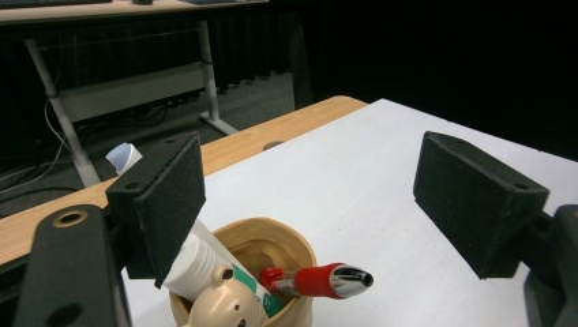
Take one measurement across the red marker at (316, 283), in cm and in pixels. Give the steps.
Real span ≈ 1.1 cm
Edges: (316, 267), (316, 296)
Apparent span = 296 - 267 = 29 px
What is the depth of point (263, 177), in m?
0.35
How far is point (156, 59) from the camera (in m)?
1.92
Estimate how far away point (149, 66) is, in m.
1.91
